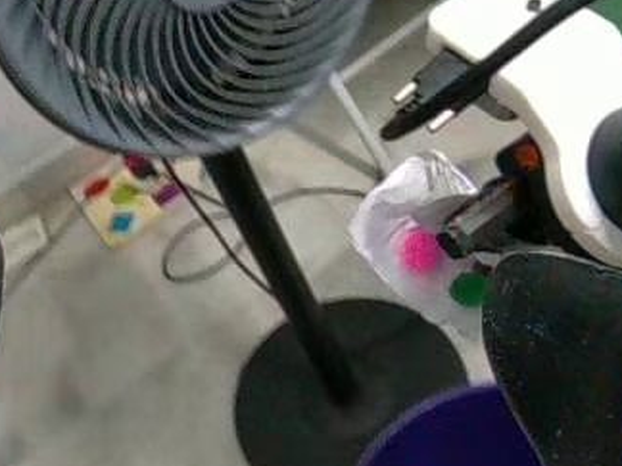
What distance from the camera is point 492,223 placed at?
1.011 feet

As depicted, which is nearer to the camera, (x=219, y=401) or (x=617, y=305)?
(x=617, y=305)

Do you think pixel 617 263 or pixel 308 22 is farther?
pixel 308 22

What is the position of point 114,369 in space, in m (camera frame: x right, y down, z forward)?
(-0.282, 0.196, 1.089)

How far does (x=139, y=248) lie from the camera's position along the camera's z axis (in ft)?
4.016

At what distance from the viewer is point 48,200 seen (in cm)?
134.2

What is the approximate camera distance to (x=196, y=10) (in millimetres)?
457

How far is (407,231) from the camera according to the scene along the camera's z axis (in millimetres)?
383

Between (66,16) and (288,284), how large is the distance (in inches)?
16.46

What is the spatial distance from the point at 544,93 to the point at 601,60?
0.96 inches

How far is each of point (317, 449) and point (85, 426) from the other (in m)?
0.335

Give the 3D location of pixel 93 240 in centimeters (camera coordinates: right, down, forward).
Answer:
(-36.4, 1.4, 126.0)

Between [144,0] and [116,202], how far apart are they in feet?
2.922

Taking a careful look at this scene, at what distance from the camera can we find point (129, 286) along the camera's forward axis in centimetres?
117.9

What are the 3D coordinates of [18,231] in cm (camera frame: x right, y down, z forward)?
(-51.4, -0.2, 130.9)

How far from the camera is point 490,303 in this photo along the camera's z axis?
109 millimetres

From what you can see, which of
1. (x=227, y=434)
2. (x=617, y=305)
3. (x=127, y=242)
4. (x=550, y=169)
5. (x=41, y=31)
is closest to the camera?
(x=617, y=305)

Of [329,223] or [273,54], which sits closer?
[273,54]

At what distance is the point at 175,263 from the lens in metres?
1.186

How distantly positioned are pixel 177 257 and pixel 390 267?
0.836 meters

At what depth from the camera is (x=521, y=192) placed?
30.4cm

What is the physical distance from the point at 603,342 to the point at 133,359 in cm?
106.1

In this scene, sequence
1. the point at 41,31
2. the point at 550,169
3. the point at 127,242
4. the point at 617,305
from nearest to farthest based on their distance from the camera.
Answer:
the point at 617,305 < the point at 550,169 < the point at 41,31 < the point at 127,242
